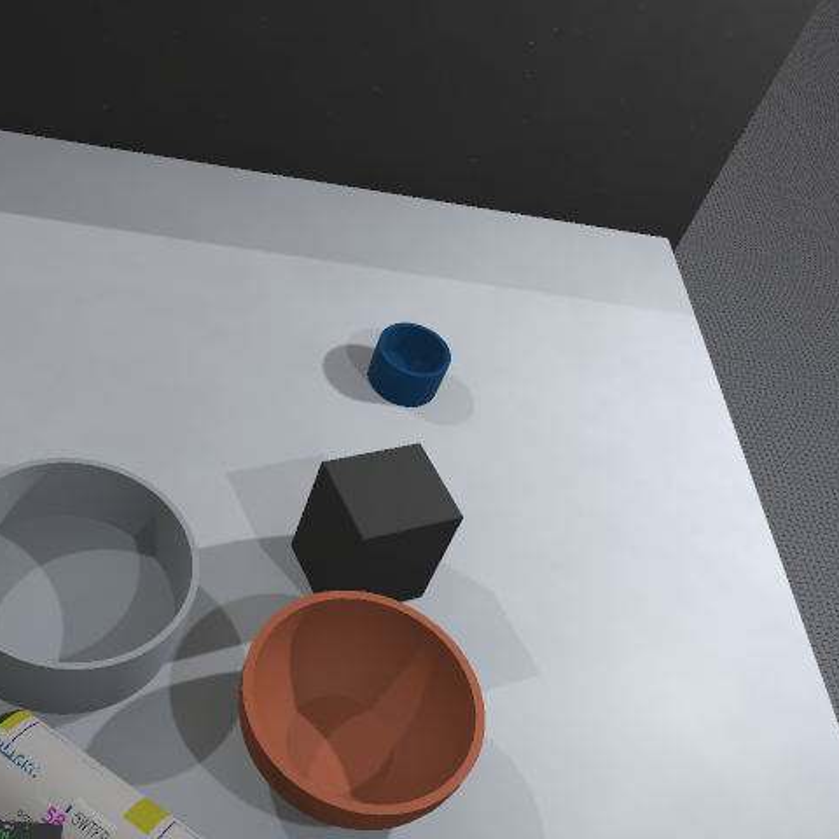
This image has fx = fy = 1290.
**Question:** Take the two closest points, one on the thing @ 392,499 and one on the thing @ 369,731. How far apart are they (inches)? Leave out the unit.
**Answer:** 0.6

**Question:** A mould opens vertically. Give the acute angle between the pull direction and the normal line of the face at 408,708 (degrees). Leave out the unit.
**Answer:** 43

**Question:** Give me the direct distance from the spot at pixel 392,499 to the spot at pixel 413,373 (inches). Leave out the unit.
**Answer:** 6.4

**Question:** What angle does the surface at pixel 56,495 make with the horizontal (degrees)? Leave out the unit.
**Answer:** 86

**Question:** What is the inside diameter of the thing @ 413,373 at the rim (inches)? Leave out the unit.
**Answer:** 1.7

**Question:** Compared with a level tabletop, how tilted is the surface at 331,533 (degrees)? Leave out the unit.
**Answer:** 90

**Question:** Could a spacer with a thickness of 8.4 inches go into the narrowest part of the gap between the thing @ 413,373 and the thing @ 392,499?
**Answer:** No

